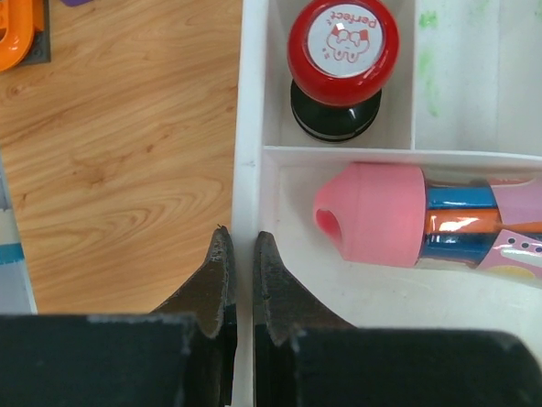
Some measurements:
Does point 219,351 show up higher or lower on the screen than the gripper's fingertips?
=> Point 219,351 is lower in the photo.
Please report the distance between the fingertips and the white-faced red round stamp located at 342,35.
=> Around 3.1 in to the white-faced red round stamp located at 342,35.
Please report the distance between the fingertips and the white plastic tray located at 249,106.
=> Around 1.9 in to the white plastic tray located at 249,106.
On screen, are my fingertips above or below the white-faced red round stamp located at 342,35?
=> The fingertips appear below the white-faced red round stamp located at 342,35 in the image.
